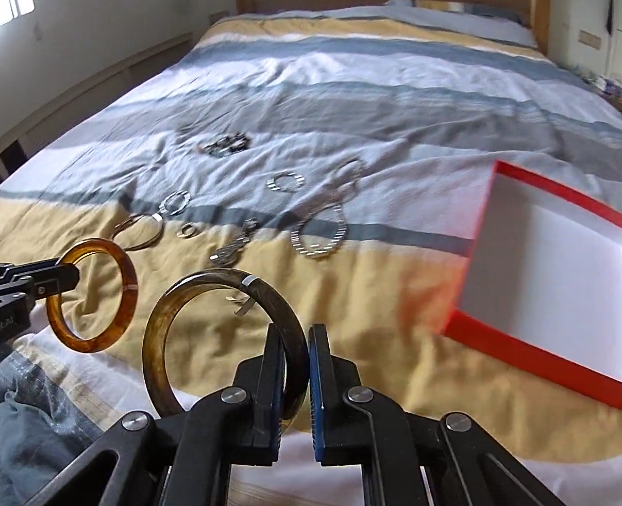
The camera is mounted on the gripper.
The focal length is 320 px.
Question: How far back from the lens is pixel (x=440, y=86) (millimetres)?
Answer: 572 mm

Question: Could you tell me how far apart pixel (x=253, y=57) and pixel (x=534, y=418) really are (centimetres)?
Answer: 118.0 cm

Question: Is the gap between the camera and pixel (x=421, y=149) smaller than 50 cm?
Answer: Yes

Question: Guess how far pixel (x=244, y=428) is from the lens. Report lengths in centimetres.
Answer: 6.8 cm

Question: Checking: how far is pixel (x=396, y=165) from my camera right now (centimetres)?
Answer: 37.5 cm

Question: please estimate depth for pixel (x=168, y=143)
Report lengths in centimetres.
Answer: 49.1 cm

